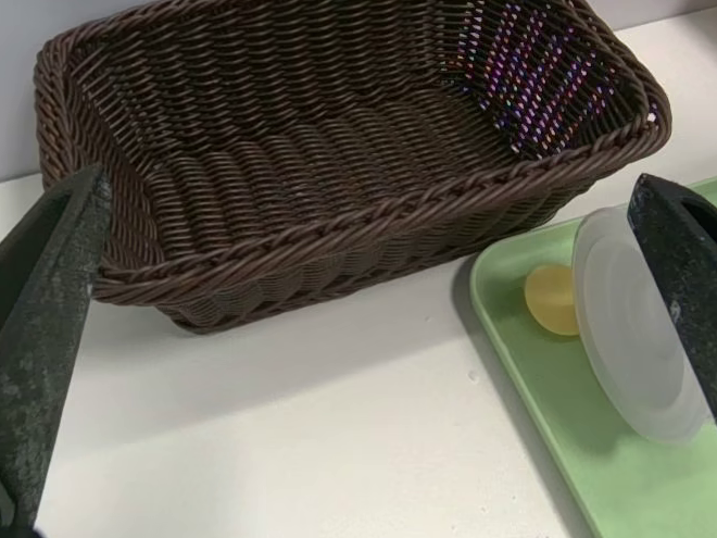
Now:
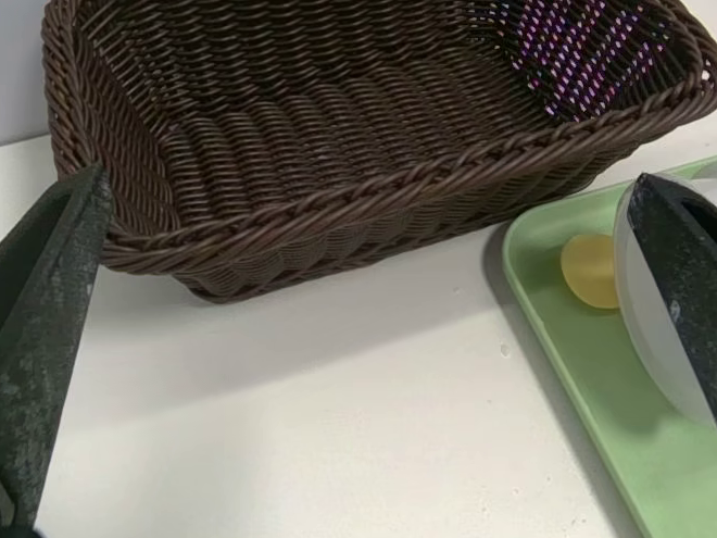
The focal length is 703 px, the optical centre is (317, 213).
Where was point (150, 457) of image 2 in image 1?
[134, 482]
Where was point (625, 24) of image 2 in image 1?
[580, 69]
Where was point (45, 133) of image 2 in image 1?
[35, 172]
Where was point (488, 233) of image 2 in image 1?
[457, 265]
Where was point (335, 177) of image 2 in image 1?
[312, 213]
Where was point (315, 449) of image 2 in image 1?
[293, 472]
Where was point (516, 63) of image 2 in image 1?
[483, 104]
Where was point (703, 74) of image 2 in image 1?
[649, 116]
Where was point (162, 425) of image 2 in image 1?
[146, 451]
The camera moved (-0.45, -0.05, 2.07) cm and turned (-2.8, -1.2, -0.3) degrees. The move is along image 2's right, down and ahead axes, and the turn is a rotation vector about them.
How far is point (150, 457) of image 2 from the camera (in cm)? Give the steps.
Match in image 1: (134, 482)
Lens distortion: small
With the camera's turn undone = (134, 482) rotated by (2.8, 1.2, 0.3) degrees = (151, 441)
Parallax in y = 441 - 457 = -16 px
Pixels from centre = 441 - 213 = 228 px
Depth = (focal length · move down - pixels from centre · move ahead) / parallax = (703 · (-0.05) - 228 · 2.07) / (-16) = (-35.15 - 471.96) / (-16) = -507.11 / (-16) = 31.7 cm
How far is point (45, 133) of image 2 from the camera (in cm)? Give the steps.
Match in image 1: (35, 172)
Lens distortion: small
With the camera's turn undone = (35, 172) rotated by (2.8, 1.2, 0.3) degrees = (51, 136)
Parallax in x = 51 - 45 = 6 px, too small to triangulate
Estimated depth ≈ 46.3 cm
